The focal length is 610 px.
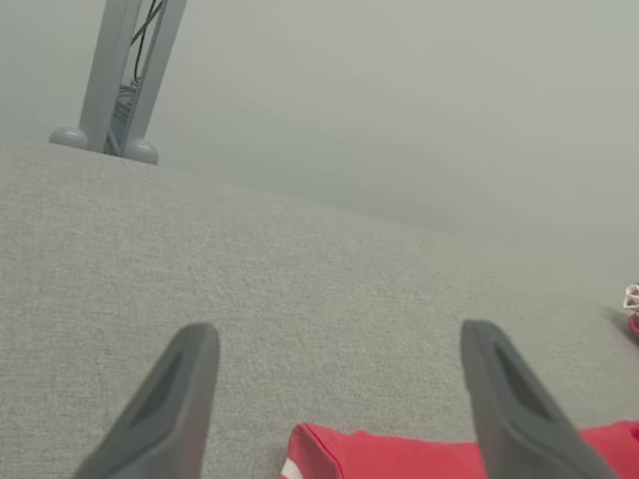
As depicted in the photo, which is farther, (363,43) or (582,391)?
(363,43)

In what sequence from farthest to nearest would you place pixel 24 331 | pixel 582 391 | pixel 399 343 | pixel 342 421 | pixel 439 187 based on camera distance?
1. pixel 439 187
2. pixel 582 391
3. pixel 399 343
4. pixel 342 421
5. pixel 24 331

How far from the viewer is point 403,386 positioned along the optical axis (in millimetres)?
329

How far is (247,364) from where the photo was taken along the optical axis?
29.5 centimetres

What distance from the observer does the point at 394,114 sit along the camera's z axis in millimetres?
802

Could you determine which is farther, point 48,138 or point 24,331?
point 48,138

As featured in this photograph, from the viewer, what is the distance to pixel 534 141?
2.885ft

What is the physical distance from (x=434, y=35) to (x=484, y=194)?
270mm

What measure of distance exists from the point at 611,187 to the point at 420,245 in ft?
2.002

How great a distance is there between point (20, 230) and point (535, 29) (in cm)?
67.9

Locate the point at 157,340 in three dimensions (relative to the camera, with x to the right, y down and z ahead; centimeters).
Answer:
(-7.6, 4.8, 28.5)

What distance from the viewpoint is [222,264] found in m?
0.361

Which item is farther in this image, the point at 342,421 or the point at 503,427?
the point at 342,421

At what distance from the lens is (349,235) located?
47.7cm

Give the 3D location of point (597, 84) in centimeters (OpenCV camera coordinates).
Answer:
(39.0, -21.7, 84.9)

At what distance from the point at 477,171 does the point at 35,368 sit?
74.6cm

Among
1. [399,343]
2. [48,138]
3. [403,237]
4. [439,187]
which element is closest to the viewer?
[399,343]

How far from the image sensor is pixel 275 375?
296 millimetres

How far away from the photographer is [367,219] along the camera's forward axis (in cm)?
52.1

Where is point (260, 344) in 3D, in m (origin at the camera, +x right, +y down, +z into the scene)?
(-0.030, 0.055, 0.312)

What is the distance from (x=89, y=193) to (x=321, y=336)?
16.7cm

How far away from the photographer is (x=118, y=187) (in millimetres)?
404

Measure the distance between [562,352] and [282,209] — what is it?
24.2 centimetres
